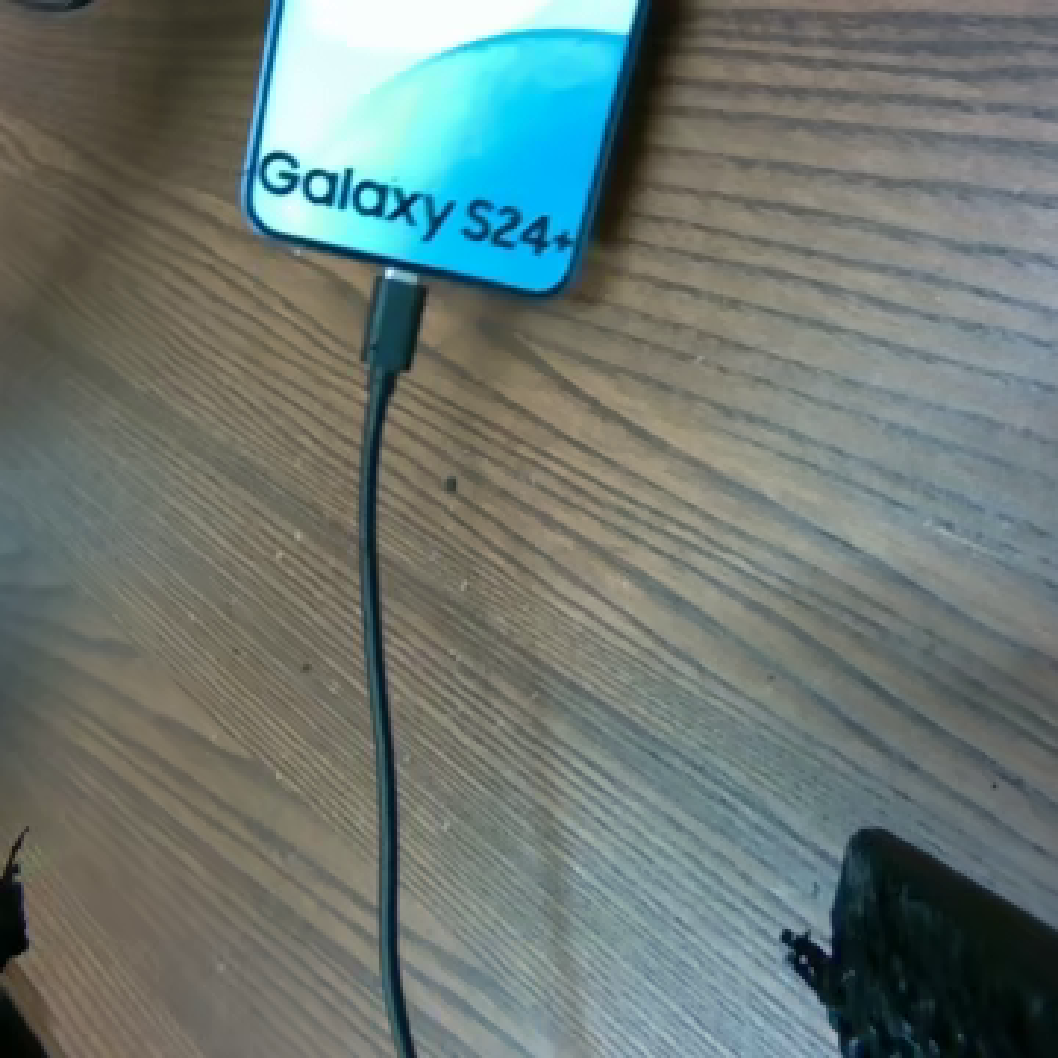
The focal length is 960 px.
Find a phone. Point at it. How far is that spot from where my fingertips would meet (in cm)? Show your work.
Where the fingertips would meet: pixel (430, 874), depth ≈ 9.5 cm
Phone: pixel (436, 113), depth ≈ 22.0 cm
Ahead = object depth − fingertip depth = 22.0 − 9.5 = 12.5 cm
Right of the fingertips ≈ 0.1 cm
Down from the fingertips ≈ -13.0 cm
Total distance = √(ahead² + right² + down²) = √(12.5² + 0.1² + (-13.0)²) = 18.0 cm
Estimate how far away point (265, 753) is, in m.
0.317
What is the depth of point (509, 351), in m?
0.249
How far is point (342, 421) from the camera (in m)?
0.287
